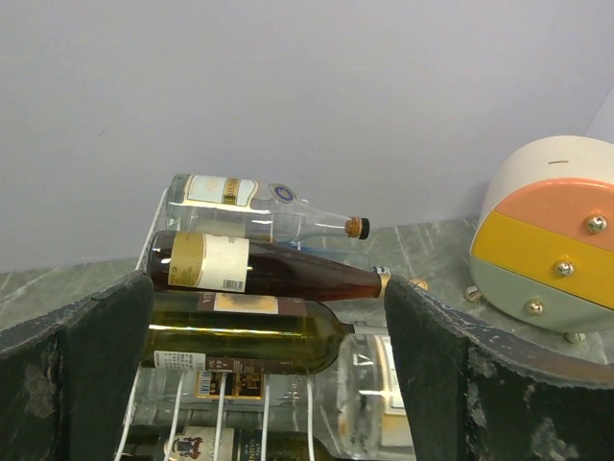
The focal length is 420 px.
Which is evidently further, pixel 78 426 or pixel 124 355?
pixel 124 355

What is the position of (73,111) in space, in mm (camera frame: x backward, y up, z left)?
(-510, 151, 298)

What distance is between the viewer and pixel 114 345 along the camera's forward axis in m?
0.11

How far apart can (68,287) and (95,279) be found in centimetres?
3.8

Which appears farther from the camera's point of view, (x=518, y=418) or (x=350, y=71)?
(x=350, y=71)

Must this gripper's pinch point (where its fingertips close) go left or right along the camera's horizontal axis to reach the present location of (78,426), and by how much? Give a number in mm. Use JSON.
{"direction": "left", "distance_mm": 39}

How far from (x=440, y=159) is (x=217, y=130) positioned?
0.41m

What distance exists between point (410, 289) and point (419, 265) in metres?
0.63

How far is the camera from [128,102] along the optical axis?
525 mm

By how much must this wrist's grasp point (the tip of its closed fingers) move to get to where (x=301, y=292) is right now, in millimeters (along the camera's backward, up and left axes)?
(-316, -51, -8)

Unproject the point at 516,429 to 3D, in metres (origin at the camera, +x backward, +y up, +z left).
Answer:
(-0.068, -0.032, -0.034)

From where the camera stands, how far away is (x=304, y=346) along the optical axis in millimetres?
389

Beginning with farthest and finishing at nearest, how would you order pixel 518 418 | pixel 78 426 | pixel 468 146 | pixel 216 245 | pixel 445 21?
pixel 468 146 → pixel 445 21 → pixel 216 245 → pixel 78 426 → pixel 518 418

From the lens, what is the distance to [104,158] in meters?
0.56

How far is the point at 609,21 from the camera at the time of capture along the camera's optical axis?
2.273 feet

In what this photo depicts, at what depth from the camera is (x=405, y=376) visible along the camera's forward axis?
0.410ft

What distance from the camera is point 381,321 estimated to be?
625mm

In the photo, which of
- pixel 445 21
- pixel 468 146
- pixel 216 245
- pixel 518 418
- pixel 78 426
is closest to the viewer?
pixel 518 418

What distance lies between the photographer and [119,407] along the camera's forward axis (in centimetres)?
11.5

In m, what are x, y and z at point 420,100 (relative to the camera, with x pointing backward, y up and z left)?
(-0.667, 0.206, -0.180)

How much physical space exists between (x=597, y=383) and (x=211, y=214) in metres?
0.46

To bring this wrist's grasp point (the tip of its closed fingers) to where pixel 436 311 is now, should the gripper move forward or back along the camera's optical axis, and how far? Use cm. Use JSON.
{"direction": "back", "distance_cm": 4.2}

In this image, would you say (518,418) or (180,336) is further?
(180,336)

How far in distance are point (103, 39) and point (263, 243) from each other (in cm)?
30.7

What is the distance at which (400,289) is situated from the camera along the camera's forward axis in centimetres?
13.3

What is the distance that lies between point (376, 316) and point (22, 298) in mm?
516

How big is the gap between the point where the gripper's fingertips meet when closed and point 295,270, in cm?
31.5
